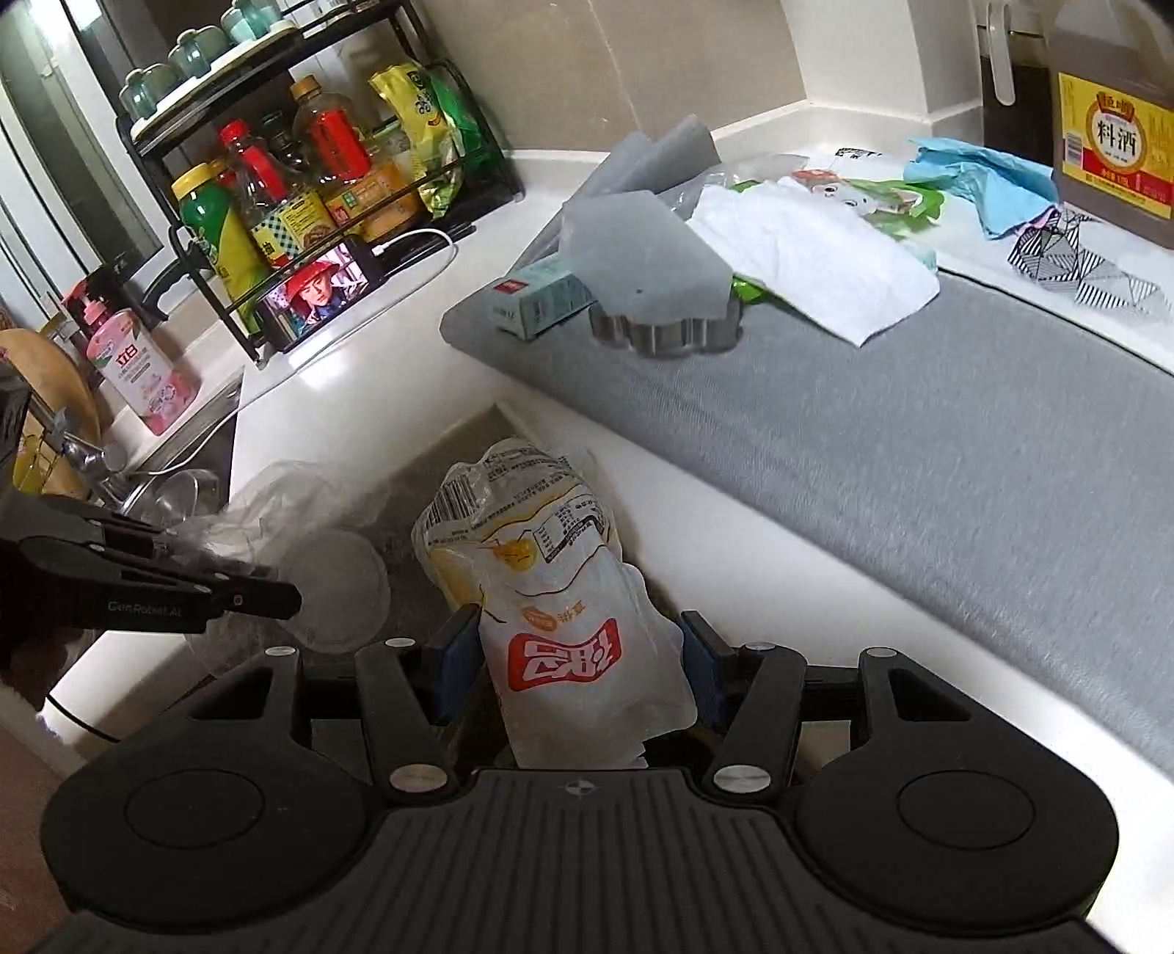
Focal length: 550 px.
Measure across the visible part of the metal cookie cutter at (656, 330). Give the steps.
Real size ≈ 8.1 cm
Edge pixels: (593, 334), (740, 325)
Size in the image = √((740 - 593)² + (334 - 325)²) = 147 px
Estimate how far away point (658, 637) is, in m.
0.13
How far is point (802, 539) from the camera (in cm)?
19.9
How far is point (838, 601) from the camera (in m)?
0.18
